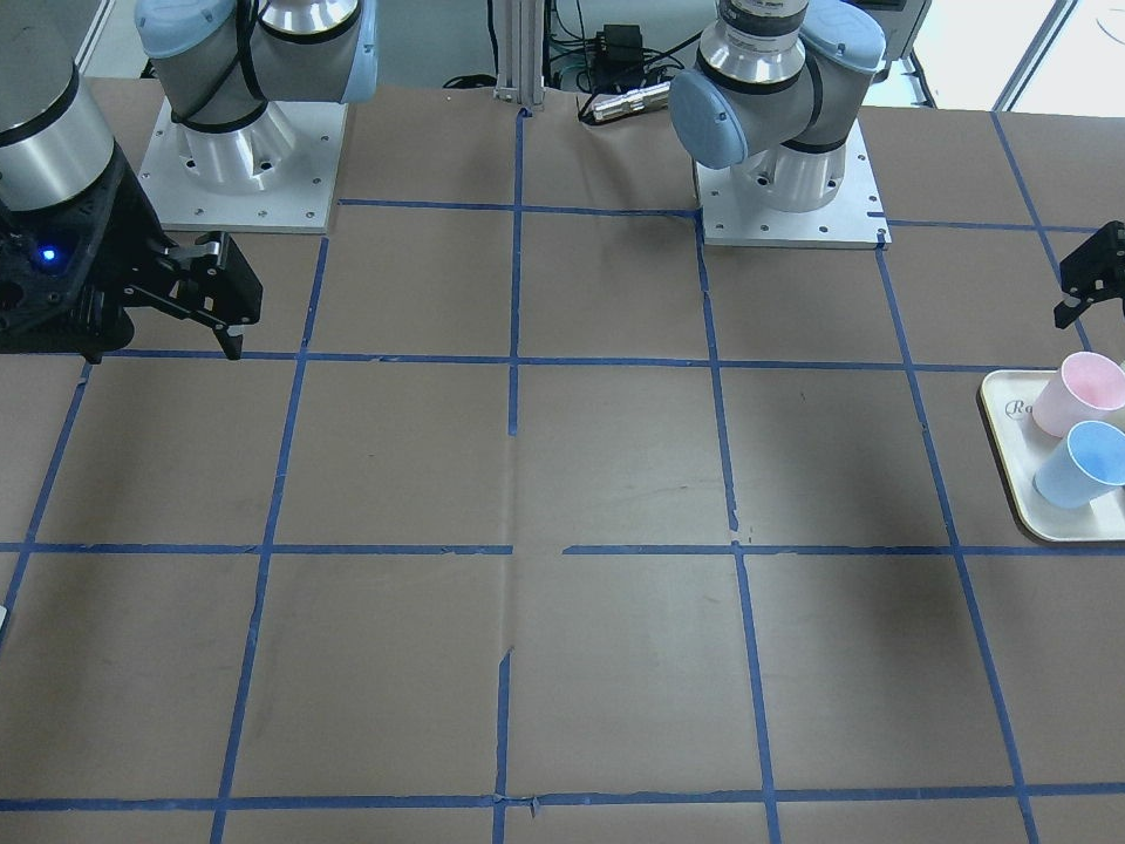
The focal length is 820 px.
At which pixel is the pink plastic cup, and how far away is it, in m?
(1084, 387), 0.934 m
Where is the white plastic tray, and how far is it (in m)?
(1010, 399), 0.972 m
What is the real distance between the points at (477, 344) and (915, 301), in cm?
56.0
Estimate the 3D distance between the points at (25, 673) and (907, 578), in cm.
87.5
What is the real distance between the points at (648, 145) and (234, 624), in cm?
81.6
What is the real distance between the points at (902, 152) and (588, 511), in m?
0.731
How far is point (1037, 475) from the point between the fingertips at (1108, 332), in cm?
26.6
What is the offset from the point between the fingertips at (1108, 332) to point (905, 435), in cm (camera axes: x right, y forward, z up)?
-6.3, 26.3, -8.8
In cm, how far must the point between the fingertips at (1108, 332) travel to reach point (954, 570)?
29.5
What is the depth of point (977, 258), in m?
1.089
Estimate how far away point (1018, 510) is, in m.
0.901
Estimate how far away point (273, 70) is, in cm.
92.3
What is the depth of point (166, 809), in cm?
71.7
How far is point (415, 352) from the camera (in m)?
0.972
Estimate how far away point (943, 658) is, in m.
0.820
